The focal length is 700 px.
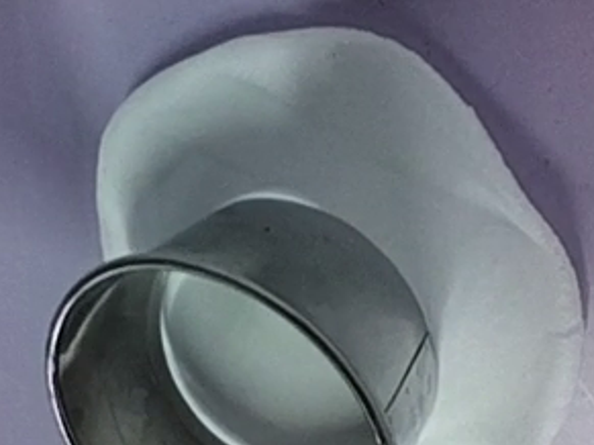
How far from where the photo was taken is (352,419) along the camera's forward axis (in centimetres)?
14.9

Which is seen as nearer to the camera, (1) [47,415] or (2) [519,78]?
(2) [519,78]

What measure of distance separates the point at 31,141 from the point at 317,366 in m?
0.090

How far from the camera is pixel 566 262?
11.9 centimetres

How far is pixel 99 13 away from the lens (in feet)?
0.479

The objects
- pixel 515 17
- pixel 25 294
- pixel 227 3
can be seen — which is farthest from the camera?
pixel 25 294

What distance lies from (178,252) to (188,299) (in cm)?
4.1

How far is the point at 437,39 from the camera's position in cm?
11.8

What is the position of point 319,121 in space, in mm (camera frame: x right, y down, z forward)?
(4, -19, 132)

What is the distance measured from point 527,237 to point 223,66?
66 millimetres

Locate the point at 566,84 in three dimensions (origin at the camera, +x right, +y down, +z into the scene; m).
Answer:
(0.045, -0.023, 0.111)

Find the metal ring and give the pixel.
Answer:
[305,266]

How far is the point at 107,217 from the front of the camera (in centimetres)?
15.7

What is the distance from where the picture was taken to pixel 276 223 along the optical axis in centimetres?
13.3

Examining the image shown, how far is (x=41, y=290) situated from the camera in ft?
0.610

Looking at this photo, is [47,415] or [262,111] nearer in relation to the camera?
[262,111]

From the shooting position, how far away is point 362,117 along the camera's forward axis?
0.128 metres

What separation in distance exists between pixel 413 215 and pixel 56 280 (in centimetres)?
10.2
